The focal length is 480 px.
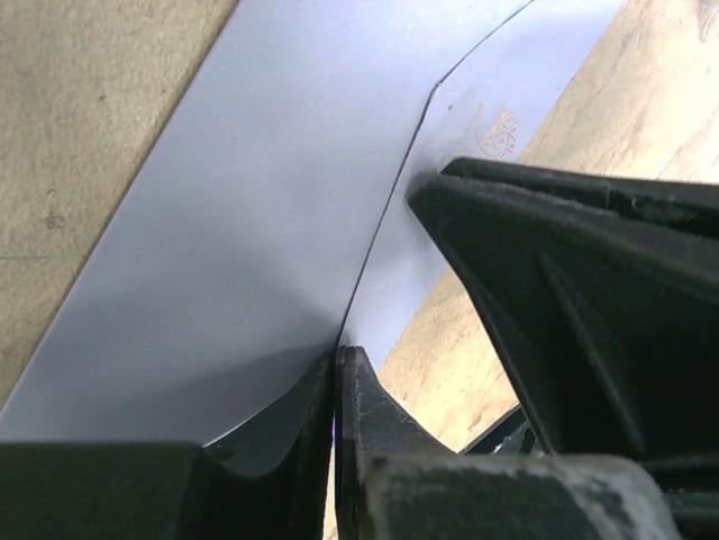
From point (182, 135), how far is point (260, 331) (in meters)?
0.055

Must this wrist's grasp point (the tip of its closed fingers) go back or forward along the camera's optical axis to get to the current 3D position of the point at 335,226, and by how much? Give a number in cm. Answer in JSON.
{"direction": "back", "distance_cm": 2.4}

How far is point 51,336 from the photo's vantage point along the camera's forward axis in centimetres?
8.7

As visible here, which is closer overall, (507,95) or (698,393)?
(698,393)

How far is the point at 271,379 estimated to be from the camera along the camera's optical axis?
13.5 cm

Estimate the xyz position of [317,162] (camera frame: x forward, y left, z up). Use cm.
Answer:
(11.0, 1.0, 2.4)

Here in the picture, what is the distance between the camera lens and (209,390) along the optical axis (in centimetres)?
12.0

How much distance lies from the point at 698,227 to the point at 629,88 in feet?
0.428

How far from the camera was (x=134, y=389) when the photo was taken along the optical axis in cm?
10.4

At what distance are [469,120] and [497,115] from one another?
0.013 meters

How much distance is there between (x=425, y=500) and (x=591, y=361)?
86 mm

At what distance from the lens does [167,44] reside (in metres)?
0.077

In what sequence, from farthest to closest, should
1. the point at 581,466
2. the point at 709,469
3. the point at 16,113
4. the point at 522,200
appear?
the point at 522,200 → the point at 709,469 → the point at 16,113 → the point at 581,466

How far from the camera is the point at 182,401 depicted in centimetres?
11.5

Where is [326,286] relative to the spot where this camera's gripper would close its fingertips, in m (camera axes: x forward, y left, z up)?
(-0.015, 0.003, 0.021)

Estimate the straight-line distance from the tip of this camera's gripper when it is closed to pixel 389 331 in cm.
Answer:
2.6

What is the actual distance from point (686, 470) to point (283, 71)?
0.110 metres

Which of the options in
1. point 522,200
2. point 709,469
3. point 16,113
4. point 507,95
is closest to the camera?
point 16,113

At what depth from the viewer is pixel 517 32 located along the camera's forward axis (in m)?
0.134

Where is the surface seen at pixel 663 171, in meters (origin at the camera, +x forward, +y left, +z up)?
(0.297, -0.190, 0.061)

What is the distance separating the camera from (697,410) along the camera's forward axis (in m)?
0.092

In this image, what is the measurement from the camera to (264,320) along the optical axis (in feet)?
0.401

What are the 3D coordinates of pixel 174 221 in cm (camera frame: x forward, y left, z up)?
(9.3, 3.5, 0.9)

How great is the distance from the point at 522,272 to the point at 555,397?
0.031 metres

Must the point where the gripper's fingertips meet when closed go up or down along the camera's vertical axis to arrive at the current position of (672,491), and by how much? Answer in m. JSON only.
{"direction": "down", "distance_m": 0.019}

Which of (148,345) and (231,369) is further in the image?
(231,369)

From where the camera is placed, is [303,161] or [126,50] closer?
[126,50]
